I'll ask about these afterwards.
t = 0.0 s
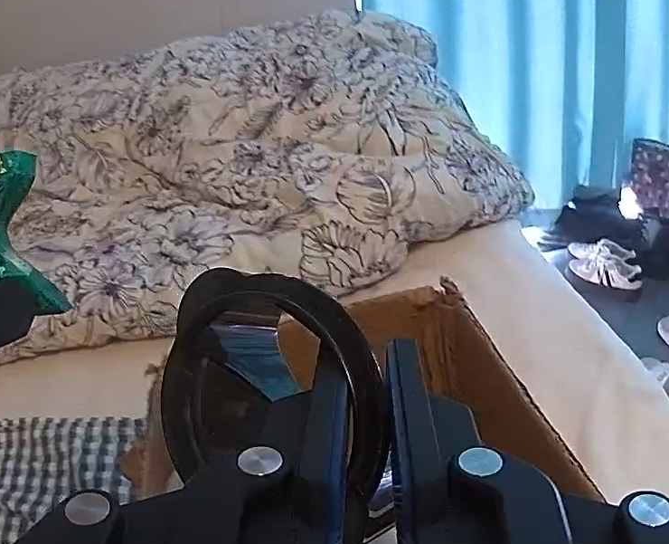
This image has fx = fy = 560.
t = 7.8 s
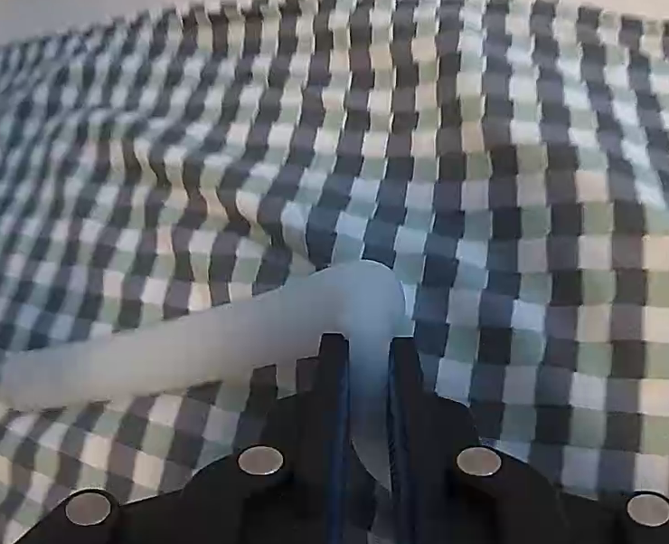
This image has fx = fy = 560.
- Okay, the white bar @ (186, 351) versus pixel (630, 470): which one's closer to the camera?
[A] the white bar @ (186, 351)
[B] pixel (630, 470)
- B
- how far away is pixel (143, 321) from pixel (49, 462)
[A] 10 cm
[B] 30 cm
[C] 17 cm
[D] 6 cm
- D
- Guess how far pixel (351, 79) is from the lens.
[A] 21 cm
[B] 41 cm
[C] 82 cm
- A
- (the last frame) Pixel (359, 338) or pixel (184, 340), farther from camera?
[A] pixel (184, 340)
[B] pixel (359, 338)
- A
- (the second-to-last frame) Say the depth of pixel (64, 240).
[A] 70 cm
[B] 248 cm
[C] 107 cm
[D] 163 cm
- A
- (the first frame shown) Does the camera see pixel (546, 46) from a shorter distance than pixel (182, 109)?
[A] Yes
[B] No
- B
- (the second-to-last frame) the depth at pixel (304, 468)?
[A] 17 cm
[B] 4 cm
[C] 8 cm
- C
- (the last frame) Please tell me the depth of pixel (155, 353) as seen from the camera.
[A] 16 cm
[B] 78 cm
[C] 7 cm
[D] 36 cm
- A
